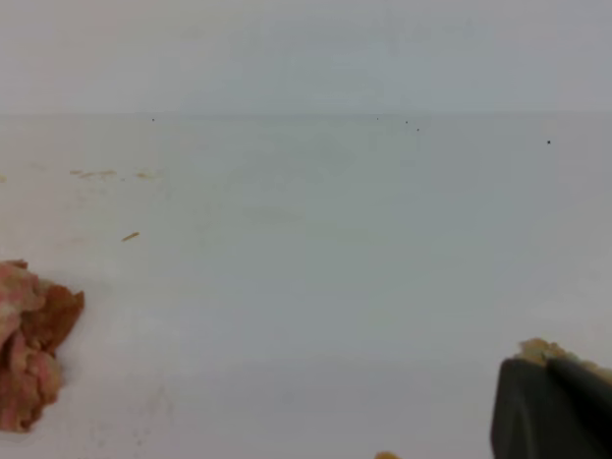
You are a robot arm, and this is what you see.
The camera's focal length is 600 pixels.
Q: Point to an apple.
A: I can't find the apple in this picture.
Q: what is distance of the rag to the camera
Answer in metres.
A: approximately 0.305 metres
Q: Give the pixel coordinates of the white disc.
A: The camera can't see the white disc from here.
